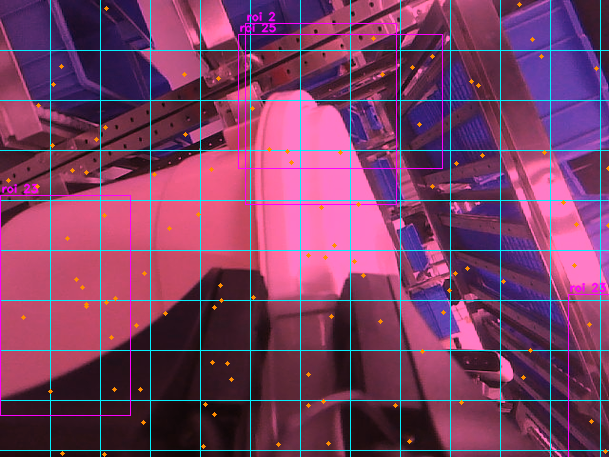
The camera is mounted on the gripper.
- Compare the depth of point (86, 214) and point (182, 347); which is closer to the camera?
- Point (182, 347) is closest.
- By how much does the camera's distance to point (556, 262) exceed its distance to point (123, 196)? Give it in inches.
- 29.5 inches more distance.
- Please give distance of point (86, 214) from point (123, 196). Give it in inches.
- Estimated: 0.6 inches.
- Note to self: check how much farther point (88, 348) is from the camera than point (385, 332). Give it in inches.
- Approximately 2.3 inches.
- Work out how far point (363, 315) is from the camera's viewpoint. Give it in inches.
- It's roughly 3.6 inches from the lens.
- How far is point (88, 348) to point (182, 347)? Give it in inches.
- I'd say 3.3 inches.
